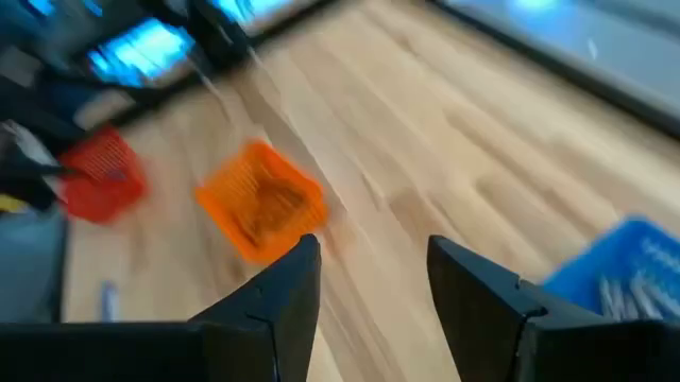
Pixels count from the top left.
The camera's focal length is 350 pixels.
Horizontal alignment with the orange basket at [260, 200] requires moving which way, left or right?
left
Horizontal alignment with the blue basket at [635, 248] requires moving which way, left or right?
right
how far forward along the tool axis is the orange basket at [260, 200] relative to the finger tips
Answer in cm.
33.8
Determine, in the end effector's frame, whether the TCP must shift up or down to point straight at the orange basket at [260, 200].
down
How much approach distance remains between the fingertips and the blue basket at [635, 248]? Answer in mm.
148
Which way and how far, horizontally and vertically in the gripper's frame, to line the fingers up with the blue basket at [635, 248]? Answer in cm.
right: 22.5, down: 8.6
